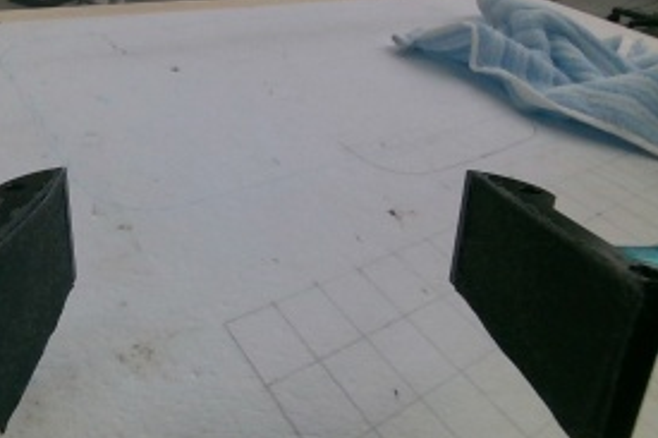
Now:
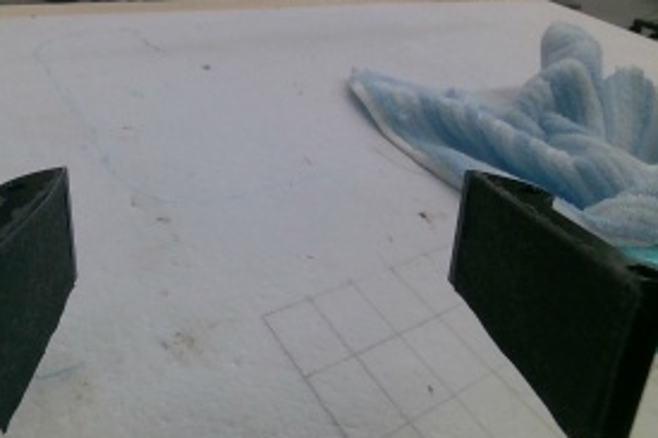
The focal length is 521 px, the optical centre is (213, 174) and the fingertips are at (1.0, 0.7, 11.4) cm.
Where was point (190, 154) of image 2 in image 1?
[155, 159]
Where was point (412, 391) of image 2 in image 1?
[377, 395]
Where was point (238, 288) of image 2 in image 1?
[199, 295]
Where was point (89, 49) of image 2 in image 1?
[55, 54]
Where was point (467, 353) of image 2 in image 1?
[435, 353]
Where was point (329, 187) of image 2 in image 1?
[297, 188]
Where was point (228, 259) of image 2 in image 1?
[191, 266]
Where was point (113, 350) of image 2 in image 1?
[67, 366]
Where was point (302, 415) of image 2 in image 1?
[262, 425]
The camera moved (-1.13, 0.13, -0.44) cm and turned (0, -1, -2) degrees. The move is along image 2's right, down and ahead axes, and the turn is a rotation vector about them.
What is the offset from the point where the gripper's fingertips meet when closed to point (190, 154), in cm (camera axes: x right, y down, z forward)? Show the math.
Match in image 1: (155, 159)
Lens distortion: small
Without the rotation = (155, 159) rotated by (0, 1, 2) degrees = (165, 157)
Disparity in x = 165 - 190 = -25 px
Pixels from centre = 165 - 213 = -48 px
Depth = (focal length × move right - pixels from centre × move ahead) / disparity = (521 × (-1.13) - (-48) × (-0.44)) / (-25) = (-588.73 - 21.12) / (-25) = -609.85 / (-25) = 24.4 cm
Right of the camera = (x - centre x) × depth / focal length = (190 - 213) × 24.4 / 521 = -1.1 cm
Down from the camera = (y - centre y) × depth / focal length = (154 - 174) × 24.4 / 521 = -0.9 cm
Offset = (right, down, depth) - fingertips = (-1.1, -0.9, 24.4) - (1.0, 0.7, 11.4) = (-2.1, -1.6, 13.0) cm
Between the fingers? no
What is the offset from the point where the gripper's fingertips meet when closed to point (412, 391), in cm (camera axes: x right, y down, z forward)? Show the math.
Match in image 1: (377, 395)
Lens distortion: small
Without the rotation = (377, 395) rotated by (0, 1, 2) degrees = (379, 402)
Disparity in x = 379 - 412 = -33 px
Pixels from centre = 379 - 213 = 166 px
Depth = (focal length × move right - pixels from centre × move ahead) / disparity = (521 × (-1.13) - 166 × (-0.44)) / (-33) = (-588.73 - (-73.04)) / (-33) = -515.69 / (-33) = 15.6 cm
Right of the camera = (x - centre x) × depth / focal length = (412 - 213) × 15.6 / 521 = 6.0 cm
Down from the camera = (y - centre y) × depth / focal length = (391 - 174) × 15.6 / 521 = 6.5 cm
Offset = (right, down, depth) - fingertips = (6.0, 6.5, 15.6) - (1.0, 0.7, 11.4) = (5.0, 5.8, 4.2) cm
Between the fingers? no
